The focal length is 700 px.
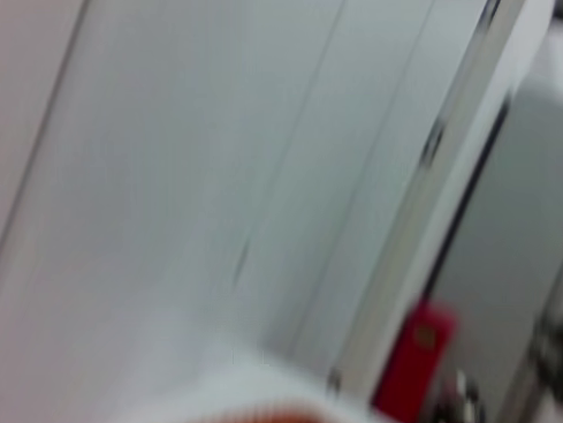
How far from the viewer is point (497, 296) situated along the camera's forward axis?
2200 millimetres

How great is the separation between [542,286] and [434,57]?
133.9 centimetres

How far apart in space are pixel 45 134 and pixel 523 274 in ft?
6.617

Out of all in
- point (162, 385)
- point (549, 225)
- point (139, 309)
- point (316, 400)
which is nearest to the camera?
point (139, 309)

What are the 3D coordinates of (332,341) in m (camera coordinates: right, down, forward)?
(0.084, 0.218, 1.179)

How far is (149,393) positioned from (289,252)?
26.0 cm

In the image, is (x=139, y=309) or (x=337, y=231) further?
(x=337, y=231)

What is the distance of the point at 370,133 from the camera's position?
0.911 m

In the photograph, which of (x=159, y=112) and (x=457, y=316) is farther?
(x=457, y=316)

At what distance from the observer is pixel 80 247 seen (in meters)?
0.443

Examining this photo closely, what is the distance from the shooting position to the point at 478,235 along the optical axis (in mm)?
2208

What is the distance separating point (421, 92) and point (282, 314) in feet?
1.356

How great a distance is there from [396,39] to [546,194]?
145.6 cm

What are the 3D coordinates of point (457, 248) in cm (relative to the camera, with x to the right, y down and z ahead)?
(55.2, 11.6, 222.5)

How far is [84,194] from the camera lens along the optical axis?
1.398 feet

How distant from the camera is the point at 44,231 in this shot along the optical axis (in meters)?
0.406

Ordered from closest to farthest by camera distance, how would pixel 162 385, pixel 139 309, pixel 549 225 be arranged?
pixel 139 309
pixel 162 385
pixel 549 225

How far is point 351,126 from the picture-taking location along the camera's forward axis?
0.837 metres

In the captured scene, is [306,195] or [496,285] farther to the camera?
[496,285]

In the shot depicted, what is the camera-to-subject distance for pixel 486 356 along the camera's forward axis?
7.307 ft

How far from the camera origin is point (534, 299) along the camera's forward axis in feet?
7.150

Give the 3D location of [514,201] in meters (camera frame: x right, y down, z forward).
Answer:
(0.709, -0.032, 2.172)

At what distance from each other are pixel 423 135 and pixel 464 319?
118.2 centimetres
